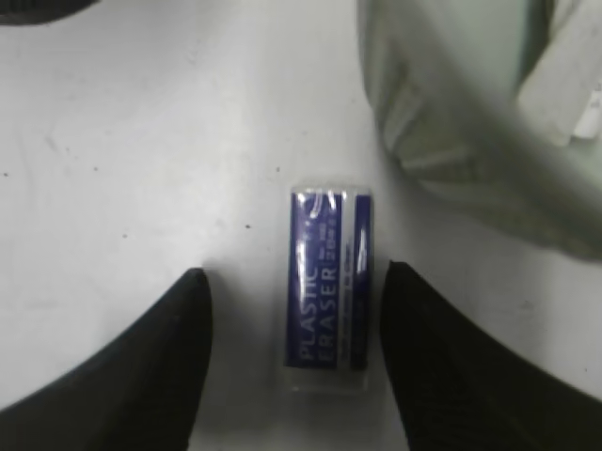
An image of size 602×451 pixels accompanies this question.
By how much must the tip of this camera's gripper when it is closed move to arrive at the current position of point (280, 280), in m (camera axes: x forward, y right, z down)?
(-0.007, -0.004, -0.008)

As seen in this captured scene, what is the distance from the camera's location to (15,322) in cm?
11.4

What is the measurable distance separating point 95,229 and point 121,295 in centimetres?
1.7

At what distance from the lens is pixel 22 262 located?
11.4 cm

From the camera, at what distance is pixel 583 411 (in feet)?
0.206

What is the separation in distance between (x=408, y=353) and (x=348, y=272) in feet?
0.071

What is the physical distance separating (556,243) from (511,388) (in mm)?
58

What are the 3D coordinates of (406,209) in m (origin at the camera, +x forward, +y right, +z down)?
(0.114, 0.026, 0.000)

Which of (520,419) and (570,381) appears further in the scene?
(570,381)

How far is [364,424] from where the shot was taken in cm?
11.6

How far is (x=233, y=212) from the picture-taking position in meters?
0.114

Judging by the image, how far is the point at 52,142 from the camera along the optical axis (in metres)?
0.113

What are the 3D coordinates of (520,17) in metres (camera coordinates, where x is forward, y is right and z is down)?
(0.109, 0.051, -0.045)

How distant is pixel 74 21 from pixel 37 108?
0.075 ft

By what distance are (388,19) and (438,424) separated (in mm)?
88

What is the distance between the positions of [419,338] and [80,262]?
8.2 cm

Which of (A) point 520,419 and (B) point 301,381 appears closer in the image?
(A) point 520,419

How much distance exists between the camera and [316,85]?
0.113m

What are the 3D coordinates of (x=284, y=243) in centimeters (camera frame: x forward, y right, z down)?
(11.4, -0.5, 0.9)

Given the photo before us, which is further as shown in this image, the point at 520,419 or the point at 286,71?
the point at 286,71

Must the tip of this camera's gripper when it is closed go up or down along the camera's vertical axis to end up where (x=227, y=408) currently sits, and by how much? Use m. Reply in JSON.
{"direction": "down", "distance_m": 0.024}

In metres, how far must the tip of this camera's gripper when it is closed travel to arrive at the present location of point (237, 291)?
0.017

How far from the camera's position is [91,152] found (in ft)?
0.371

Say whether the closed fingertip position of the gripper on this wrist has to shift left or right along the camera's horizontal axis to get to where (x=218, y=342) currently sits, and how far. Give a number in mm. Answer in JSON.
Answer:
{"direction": "left", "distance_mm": 20}

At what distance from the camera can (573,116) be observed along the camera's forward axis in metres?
0.111
